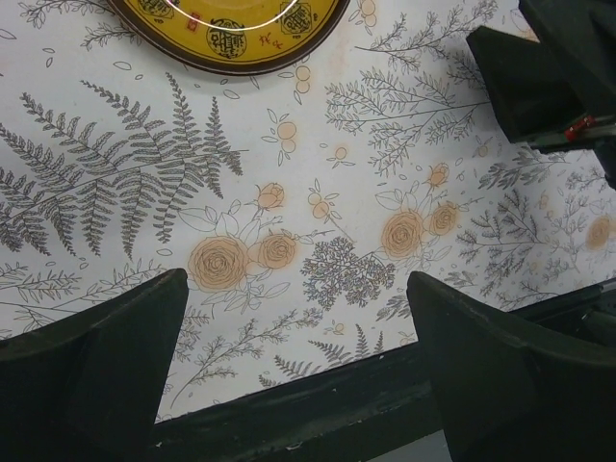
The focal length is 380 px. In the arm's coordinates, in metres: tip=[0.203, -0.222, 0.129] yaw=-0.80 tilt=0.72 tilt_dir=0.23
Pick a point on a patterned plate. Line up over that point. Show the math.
Patterned plate: pixel (238, 38)
Going straight down, the gripper lands at: (229, 219)
Error right in the image ≈ 0.008 m
Error up in the image ≈ 0.107 m
Image right, in the arm's axes = (cos(yaw), sin(yaw)) = (cos(-0.80), sin(-0.80)) = (0.697, -0.717)
Image up, in the arm's axes = (-sin(yaw), cos(yaw)) = (0.717, 0.697)
Move = error right · image right + error up · image up = 0.008 · (0.697, -0.717) + 0.107 · (0.717, 0.697) = (0.082, 0.069) m
New position = tip + move = (0.203, -0.222) + (0.082, 0.069) = (0.285, -0.153) m
Length of the move = √(0.082² + 0.069²) = 0.107 m
Lined up before the move (within 0.02 m)? 0.107 ≥ 0.02, so no
